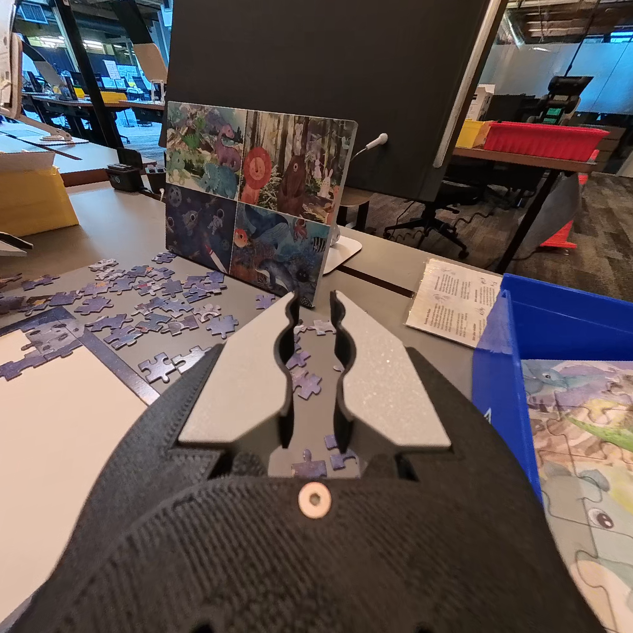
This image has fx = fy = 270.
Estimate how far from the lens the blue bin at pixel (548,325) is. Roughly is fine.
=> That's 27cm.
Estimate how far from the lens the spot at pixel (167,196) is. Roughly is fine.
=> That's 43cm.
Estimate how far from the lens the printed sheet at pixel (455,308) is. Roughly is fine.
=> That's 39cm.
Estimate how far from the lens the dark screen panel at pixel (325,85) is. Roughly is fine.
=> That's 32cm.
